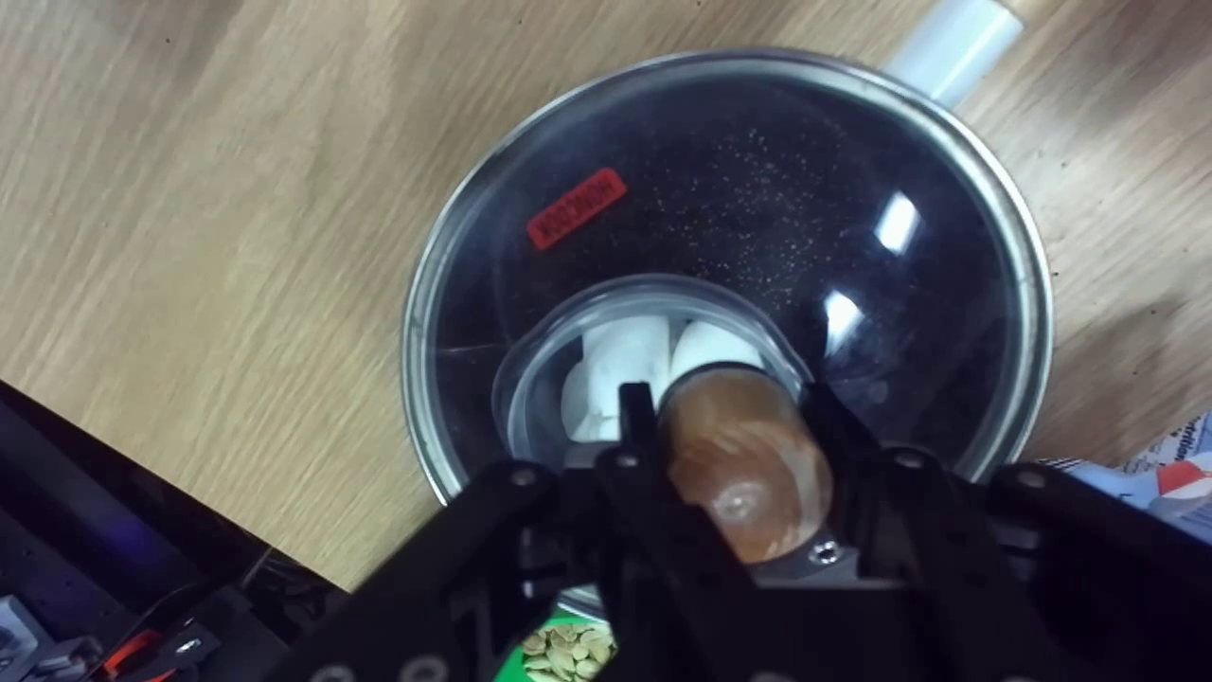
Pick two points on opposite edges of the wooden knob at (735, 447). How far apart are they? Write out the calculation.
True size ≈ 4.3 cm
Edge pixels: (694, 374), (793, 549)
Size in the image = √((793 − 694)² + (549 − 374)²) = 201 px
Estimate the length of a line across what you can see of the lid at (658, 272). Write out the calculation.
True size ≈ 15.7 cm
Edge pixels: (416, 282), (1041, 257)
Size in the image = √((1041 − 416)² + (282 − 257)²) = 625 px
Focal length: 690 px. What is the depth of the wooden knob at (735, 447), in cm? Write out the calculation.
Distance = focal length × true size / size in the image = 690 × 4.3 / 201 = 14.8 cm
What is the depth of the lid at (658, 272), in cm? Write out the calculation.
Distance = focal length × true size / size in the image = 690 × 15.7 / 625 = 17.3 cm
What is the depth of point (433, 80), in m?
0.236
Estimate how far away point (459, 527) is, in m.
0.105
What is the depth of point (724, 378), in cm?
15.6
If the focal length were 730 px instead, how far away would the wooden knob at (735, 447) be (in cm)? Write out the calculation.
Distance = focal length × true size / size in the image = 730 × 4.3 / 201 = 15.6 cm
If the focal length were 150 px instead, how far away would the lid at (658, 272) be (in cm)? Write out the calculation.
Distance = focal length × true size / size in the image = 150 × 15.7 / 625 = 3.8 cm
